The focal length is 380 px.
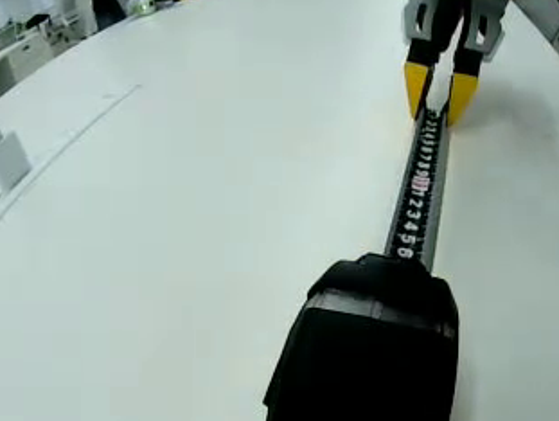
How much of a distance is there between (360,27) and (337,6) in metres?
0.203

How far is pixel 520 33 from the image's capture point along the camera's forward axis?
56.3cm

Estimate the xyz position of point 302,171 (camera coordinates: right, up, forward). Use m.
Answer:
(0.016, 0.028, 0.275)

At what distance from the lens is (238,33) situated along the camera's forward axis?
610 millimetres

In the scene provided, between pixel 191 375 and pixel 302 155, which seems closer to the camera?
pixel 191 375

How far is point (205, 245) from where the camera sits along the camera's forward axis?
23.3 centimetres

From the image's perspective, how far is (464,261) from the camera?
0.637ft

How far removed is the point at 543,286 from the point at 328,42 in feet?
1.474

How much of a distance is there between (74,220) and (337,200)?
0.209 metres

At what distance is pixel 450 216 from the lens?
8.75 inches

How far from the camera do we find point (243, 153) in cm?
30.4

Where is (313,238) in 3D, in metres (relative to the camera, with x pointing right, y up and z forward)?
(0.020, -0.016, 0.224)

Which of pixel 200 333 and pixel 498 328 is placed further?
pixel 200 333

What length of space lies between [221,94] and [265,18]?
1.190ft

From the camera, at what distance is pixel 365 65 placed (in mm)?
424

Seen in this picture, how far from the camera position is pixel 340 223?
0.752 ft

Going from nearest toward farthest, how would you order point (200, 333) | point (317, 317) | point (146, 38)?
1. point (317, 317)
2. point (200, 333)
3. point (146, 38)

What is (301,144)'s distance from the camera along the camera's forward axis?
0.302 m

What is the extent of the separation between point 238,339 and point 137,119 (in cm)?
30.7

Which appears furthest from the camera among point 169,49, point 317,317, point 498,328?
point 169,49

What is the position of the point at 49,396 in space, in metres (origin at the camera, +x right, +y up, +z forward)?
(-0.138, -0.094, 0.169)

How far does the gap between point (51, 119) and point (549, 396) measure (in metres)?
0.629
